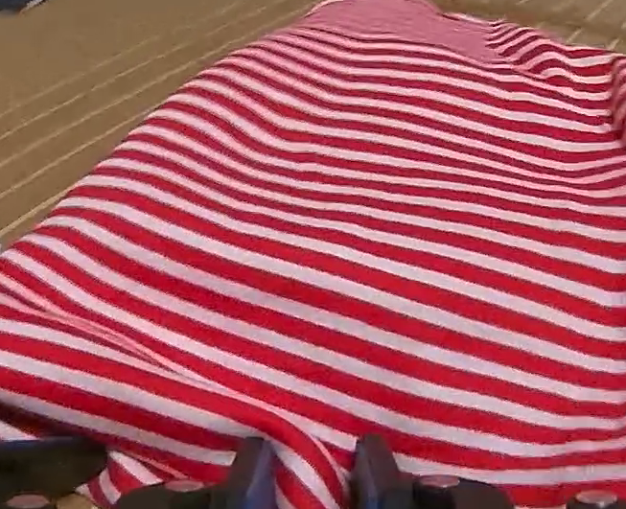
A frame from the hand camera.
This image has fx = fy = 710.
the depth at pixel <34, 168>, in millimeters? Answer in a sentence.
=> Pixel <34, 168> sits 294 mm from the camera.
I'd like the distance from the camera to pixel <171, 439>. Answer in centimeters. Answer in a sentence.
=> Along the camera's viewing axis, pixel <171, 439> is 14.5 cm out.
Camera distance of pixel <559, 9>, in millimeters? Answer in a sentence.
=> In camera coordinates, pixel <559, 9> has a depth of 426 mm.
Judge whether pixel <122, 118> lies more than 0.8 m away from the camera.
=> No
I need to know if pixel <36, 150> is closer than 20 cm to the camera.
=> No
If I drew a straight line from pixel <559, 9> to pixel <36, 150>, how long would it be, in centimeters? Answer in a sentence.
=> Measured in 3D, the distance from pixel <559, 9> to pixel <36, 150> is 32.4 cm.
